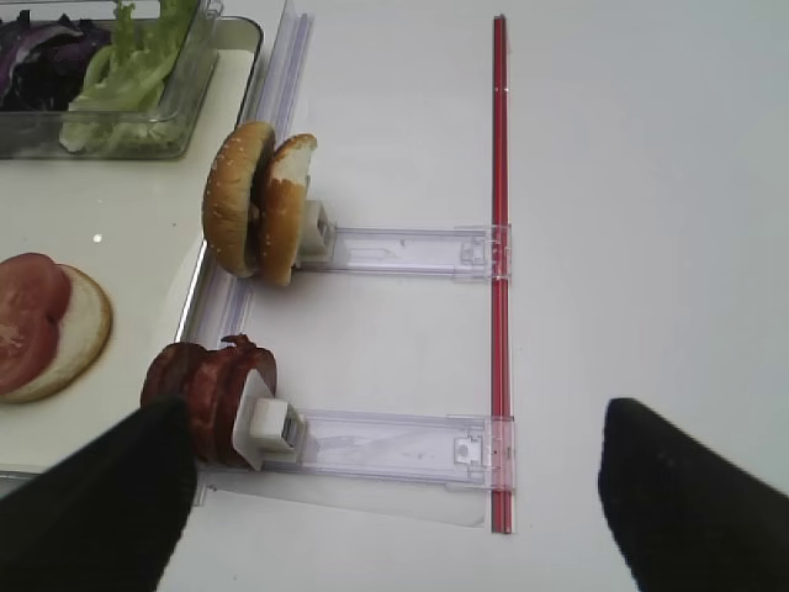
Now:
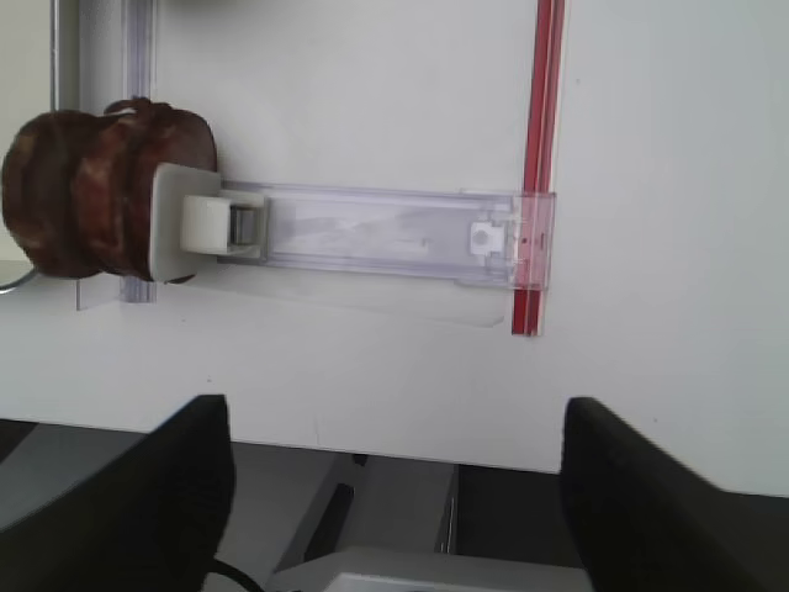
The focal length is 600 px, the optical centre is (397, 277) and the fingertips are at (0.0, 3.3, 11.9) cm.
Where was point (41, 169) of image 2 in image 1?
[173, 371]
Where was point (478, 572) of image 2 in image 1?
out of view
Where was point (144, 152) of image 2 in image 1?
[241, 363]
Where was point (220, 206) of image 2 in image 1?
[281, 404]
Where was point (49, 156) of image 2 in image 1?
[178, 365]
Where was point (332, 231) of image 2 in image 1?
[352, 446]
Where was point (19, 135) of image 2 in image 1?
[165, 348]
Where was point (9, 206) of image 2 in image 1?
[148, 389]
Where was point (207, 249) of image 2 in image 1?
[269, 435]
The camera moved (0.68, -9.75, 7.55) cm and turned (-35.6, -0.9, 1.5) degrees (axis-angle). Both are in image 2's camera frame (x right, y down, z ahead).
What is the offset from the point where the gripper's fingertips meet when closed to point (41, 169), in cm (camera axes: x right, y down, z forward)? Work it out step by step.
Same point in image 1: (173, 371)
Lens distortion: small
Without the rotation = (173, 371) rotated by (35.6, 0.9, -1.5) degrees = (159, -17)
Shift in y = -17 - 169 = -186 px
Pixels from centre = -17 - 277 = -294 px
Depth = (focal length * move down - pixels from centre * move ahead) / shift = (600 * (-9.75) - (-294) * 7.55) / (-186) = (-5850 - (-2219.7)) / (-186) = -3630.3 / (-186) = 19.5 cm
Right of the camera ≈ -11.4 cm
Down from the camera ≈ -3.5 cm
From the fingertips = (right, down, depth) - fingertips = (-11.4, -3.5, 19.5) - (0.0, 3.3, 11.9) = (-11.4, -6.8, 7.6) cm
Between the fingers? no
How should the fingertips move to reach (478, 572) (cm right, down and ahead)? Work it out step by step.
Same point in image 1: out of view, so can't triangulate
Depth by eye ≈ 23.8 cm
Right of the camera = (x - centre x) * depth / focal length = (478 - 397) * 23.8 / 600 = 3.2 cm
Down from the camera = (y - centre y) * depth / focal length = (572 - 277) * 23.8 / 600 = 11.7 cm
From the fingertips = (right, down, depth) - fingertips = (3.2, 11.7, 23.8) - (0.0, 3.3, 11.9) = (3.2, 8.4, 11.9) cm
Between the fingers? no
